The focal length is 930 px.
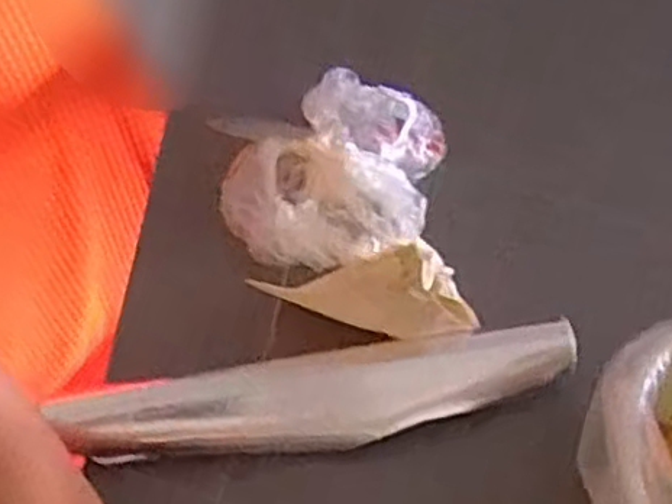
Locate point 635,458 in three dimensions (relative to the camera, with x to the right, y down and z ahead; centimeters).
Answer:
(13.3, 9.2, 41.0)

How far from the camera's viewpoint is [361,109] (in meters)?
0.64

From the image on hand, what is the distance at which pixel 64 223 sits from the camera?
0.76m

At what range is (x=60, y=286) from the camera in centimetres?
79.4

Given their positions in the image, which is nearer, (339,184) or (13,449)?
(13,449)

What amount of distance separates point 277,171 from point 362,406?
16.9 cm

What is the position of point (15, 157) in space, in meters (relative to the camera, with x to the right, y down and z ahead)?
(-0.234, -0.069, 0.693)

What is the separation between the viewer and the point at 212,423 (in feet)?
1.74

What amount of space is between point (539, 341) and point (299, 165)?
188 millimetres

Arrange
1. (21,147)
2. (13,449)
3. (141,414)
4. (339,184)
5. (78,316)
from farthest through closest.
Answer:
(78,316)
(21,147)
(339,184)
(141,414)
(13,449)

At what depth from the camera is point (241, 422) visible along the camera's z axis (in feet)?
1.75

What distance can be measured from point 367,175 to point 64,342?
38.0 centimetres

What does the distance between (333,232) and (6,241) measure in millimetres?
297

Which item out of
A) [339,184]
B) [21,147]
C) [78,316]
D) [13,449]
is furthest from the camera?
[78,316]

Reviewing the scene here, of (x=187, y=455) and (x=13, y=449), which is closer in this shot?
(x=13, y=449)

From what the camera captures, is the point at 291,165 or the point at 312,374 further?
the point at 291,165

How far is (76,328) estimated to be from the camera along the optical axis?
828 millimetres

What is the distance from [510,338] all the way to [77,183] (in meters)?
0.37

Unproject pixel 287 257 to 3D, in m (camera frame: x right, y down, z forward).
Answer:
(-0.030, 0.003, 0.590)

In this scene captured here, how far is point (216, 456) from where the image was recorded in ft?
1.76

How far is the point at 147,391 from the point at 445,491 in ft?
0.67

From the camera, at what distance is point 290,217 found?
590 mm

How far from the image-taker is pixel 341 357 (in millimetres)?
544
